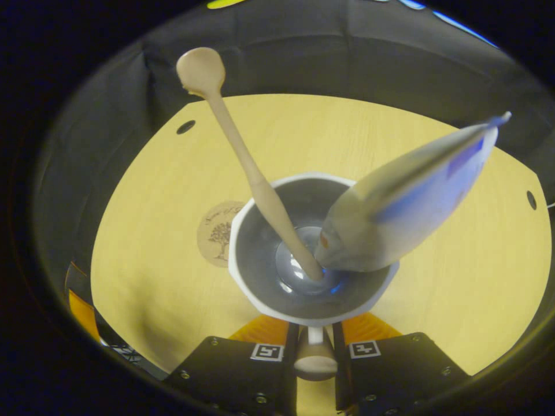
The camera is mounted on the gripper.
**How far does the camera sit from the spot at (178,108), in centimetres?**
56.7cm

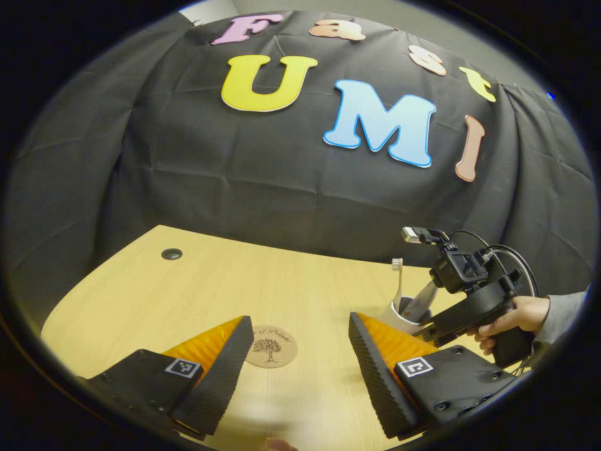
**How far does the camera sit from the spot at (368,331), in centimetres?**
10.6cm

